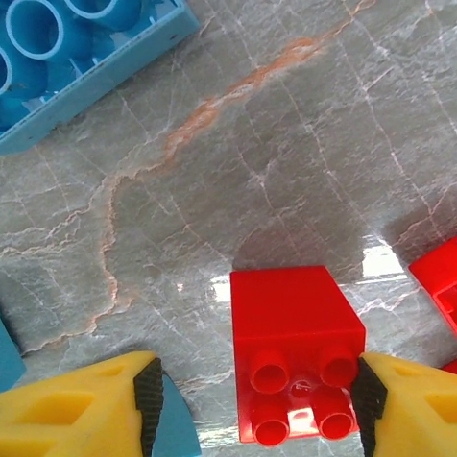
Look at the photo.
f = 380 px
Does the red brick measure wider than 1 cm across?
yes
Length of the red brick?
4.7 cm
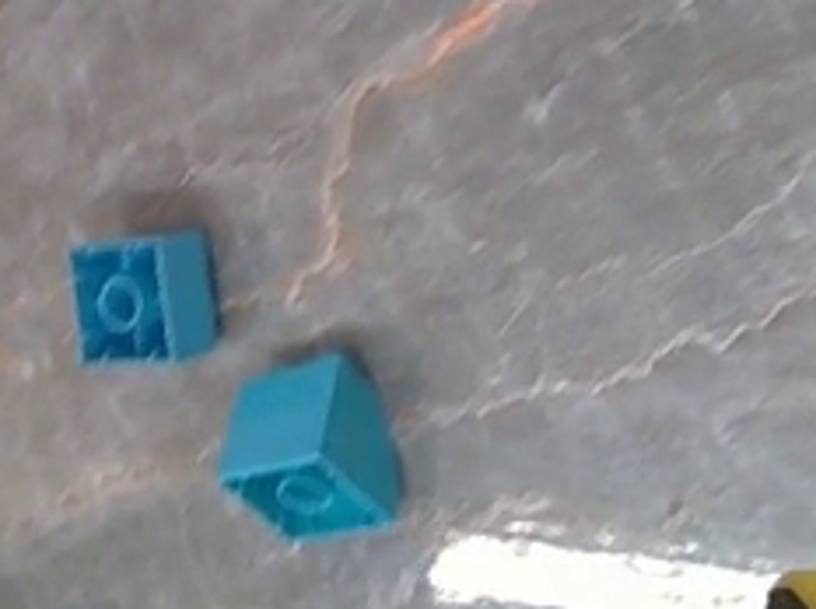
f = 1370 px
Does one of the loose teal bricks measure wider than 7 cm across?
no
